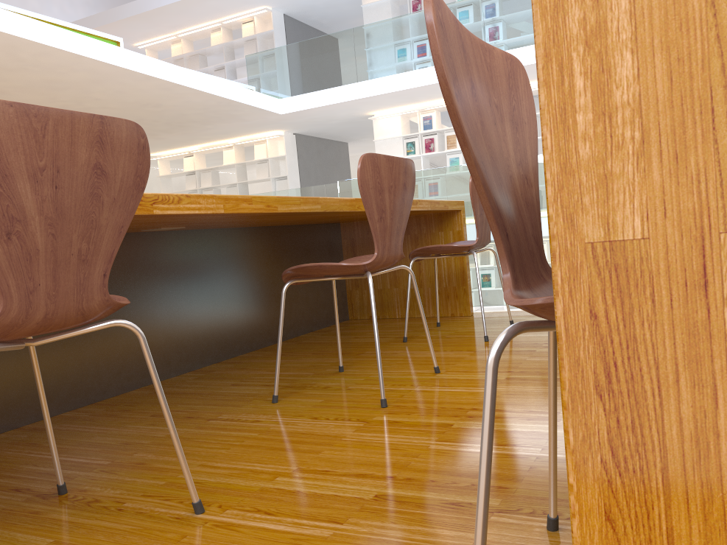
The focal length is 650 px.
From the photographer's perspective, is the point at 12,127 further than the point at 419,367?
No

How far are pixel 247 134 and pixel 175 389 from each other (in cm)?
912

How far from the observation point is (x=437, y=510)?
109cm

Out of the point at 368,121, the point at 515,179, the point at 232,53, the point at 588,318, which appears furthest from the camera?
the point at 232,53

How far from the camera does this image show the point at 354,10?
11.2 m

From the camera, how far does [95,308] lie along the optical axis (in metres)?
1.05

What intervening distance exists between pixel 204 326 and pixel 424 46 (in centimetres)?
680

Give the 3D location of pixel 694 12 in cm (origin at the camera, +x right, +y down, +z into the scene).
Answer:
(12, -10, 24)

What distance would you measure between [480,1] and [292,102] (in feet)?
9.55

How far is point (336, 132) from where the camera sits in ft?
37.9

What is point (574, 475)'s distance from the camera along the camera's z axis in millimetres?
277

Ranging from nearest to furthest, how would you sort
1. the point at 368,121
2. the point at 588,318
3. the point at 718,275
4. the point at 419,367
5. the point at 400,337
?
the point at 718,275, the point at 588,318, the point at 419,367, the point at 400,337, the point at 368,121

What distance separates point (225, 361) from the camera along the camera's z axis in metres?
2.74

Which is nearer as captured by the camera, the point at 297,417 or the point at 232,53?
the point at 297,417

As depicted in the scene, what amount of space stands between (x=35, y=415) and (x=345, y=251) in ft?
6.65

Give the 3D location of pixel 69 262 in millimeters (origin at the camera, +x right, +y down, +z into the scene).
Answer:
(-444, -15, 990)

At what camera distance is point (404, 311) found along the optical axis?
11.7 ft

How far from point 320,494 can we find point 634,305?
104 centimetres

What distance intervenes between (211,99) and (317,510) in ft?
26.5

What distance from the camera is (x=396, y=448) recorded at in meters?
1.42

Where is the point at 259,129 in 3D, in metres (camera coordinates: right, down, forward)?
(-1.67, -2.30, 10.51)

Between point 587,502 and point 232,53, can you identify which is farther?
point 232,53

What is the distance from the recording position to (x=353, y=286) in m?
3.71
